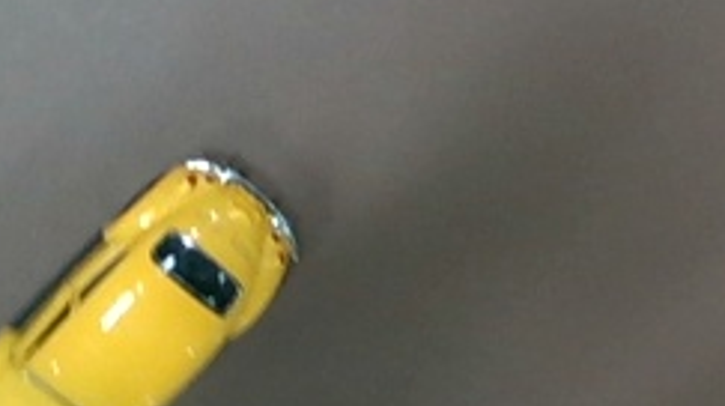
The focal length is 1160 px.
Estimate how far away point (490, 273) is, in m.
0.324
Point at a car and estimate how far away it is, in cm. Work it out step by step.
Location: (198, 255)
Edges: (60, 272), (182, 390)
Apparent size = √((182 − 60)² + (390 − 272)²) = 170 px
Actual size ≈ 4.3 cm
Distance = focal length × actual size / apparent size = 1160 × 4.3 / 170 = 29.3 cm
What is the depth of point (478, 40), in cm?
30.7
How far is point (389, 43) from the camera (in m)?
0.303
